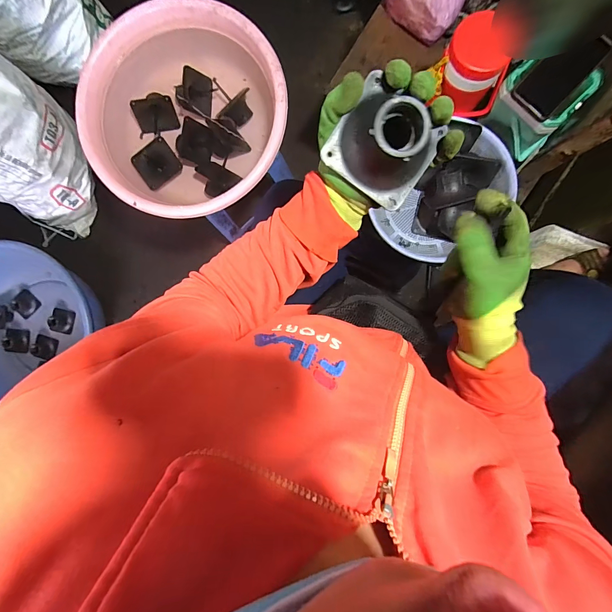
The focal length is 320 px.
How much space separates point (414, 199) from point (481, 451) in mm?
550

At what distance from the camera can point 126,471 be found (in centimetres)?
14.0

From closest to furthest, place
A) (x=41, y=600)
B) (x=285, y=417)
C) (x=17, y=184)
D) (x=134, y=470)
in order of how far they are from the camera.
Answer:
(x=41, y=600), (x=134, y=470), (x=285, y=417), (x=17, y=184)

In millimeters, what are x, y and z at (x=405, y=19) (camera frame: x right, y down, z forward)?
(220, -635, 706)

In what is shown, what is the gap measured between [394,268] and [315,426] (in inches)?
31.25

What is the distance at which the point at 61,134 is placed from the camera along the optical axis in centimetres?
101.8

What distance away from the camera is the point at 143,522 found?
0.118 m

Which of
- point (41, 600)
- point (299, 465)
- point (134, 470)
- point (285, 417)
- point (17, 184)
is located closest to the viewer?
point (41, 600)

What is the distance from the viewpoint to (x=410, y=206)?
67.4 cm

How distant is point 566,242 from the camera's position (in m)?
0.793

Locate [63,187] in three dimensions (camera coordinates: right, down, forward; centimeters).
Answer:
(-82.3, -40.2, 107.5)

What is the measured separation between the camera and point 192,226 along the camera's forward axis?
129.7 cm

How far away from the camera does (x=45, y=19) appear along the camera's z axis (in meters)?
0.961

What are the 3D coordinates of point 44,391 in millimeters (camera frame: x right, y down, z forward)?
(-135, 44, 163)

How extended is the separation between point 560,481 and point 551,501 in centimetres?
4.0

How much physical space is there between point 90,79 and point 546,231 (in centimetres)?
110.8

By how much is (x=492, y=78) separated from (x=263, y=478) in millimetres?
729

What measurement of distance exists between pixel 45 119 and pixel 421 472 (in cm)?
131.7

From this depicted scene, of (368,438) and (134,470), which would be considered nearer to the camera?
(134,470)

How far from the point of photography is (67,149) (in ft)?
3.432

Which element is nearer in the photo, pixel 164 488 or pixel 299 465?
pixel 164 488

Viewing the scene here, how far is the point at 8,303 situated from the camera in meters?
1.241
